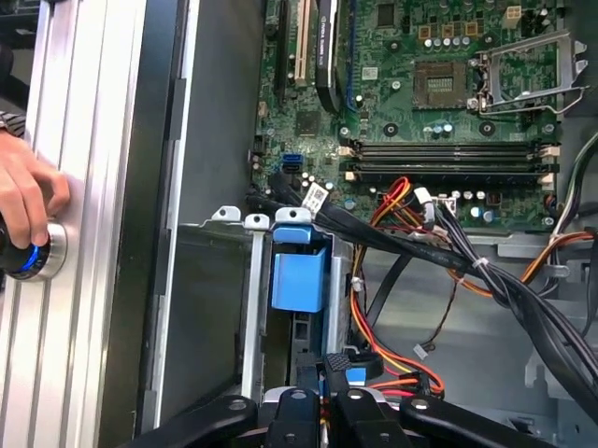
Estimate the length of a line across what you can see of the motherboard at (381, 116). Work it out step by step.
Actual size ≈ 24.3 cm
Edge pixels: (257, 116), (559, 116)
Size in the image = 559 - 257 = 302 px
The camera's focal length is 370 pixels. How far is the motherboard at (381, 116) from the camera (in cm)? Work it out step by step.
Distance = focal length × actual size / size in the image = 370 × 24.3 / 302 = 29.8 cm
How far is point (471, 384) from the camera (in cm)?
29.2
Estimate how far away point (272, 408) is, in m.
0.11
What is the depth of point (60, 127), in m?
0.41
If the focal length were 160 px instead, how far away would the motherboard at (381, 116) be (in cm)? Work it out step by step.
Distance = focal length × actual size / size in the image = 160 × 24.3 / 302 = 12.9 cm
